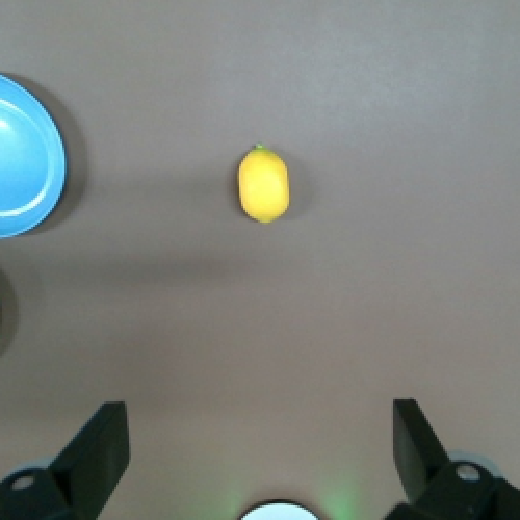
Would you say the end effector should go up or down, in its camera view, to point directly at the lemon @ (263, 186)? up
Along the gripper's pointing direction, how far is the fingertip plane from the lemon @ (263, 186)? ~36.1 cm
